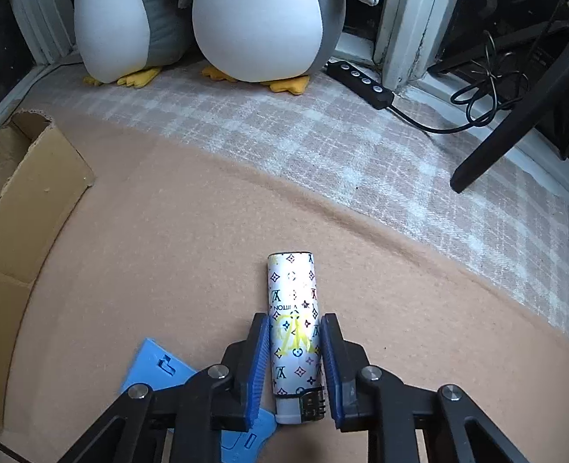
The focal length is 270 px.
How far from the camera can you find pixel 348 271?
136mm

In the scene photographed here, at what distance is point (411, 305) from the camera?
12.7cm

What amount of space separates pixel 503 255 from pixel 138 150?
0.279 metres

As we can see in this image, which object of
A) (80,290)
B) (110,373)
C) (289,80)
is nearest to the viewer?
(110,373)

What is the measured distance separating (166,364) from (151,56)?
0.280 metres

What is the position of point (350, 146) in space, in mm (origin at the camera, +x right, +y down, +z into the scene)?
(46, -61, 178)

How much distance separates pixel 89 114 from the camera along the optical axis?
0.216 metres

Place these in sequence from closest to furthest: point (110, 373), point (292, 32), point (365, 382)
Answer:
point (365, 382) → point (110, 373) → point (292, 32)

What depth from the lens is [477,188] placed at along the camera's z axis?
6.50 inches

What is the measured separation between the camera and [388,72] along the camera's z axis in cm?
20.1

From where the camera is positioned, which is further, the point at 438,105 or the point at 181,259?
the point at 438,105

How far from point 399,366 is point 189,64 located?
0.330 meters

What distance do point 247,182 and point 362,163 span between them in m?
0.077

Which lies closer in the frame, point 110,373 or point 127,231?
point 110,373

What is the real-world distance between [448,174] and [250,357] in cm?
18.0

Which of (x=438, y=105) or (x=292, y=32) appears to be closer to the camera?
(x=292, y=32)

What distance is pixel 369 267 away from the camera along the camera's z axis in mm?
137

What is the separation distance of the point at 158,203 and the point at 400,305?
15.6 centimetres

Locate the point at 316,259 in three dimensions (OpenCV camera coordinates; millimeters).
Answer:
(17, 15, 139)

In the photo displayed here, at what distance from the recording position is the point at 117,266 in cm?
13.9

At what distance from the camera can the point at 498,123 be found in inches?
7.40

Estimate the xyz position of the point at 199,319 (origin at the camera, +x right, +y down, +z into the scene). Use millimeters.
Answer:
(-43, 44, 126)

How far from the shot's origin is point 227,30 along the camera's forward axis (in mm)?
153
